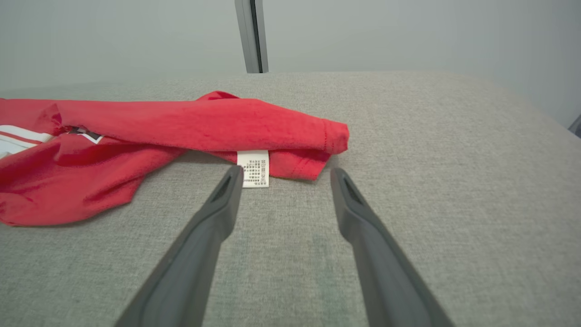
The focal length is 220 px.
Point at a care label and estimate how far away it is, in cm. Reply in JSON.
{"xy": [253, 168], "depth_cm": 17.3}
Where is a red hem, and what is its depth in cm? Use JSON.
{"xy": [299, 170], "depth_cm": 16.5}
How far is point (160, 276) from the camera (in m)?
0.056
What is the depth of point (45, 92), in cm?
35.8
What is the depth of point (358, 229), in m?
0.079
